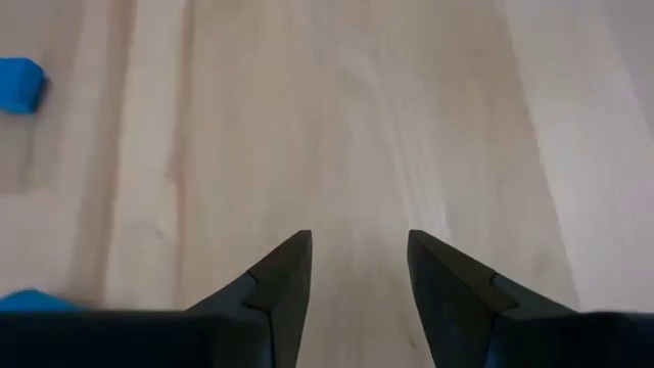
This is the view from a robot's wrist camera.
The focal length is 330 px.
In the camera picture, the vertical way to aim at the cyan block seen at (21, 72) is up.
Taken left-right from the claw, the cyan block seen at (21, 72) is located 0.210 m left.
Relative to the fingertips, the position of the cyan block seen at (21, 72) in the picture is higher.
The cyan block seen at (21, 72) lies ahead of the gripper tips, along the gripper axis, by 0.129 m.
